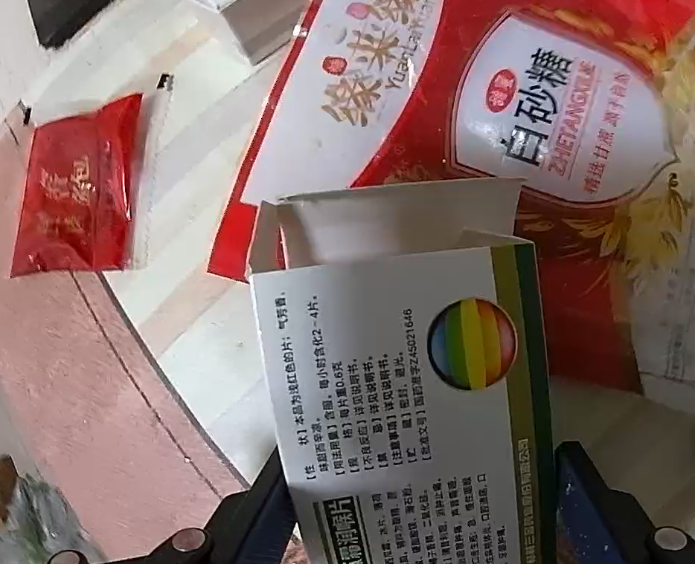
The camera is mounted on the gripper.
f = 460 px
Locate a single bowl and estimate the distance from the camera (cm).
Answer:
Not found
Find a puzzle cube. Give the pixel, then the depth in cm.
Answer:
No puzzle cube in view
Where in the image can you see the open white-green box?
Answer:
(415, 411)
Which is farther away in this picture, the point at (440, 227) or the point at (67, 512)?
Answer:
The point at (67, 512)
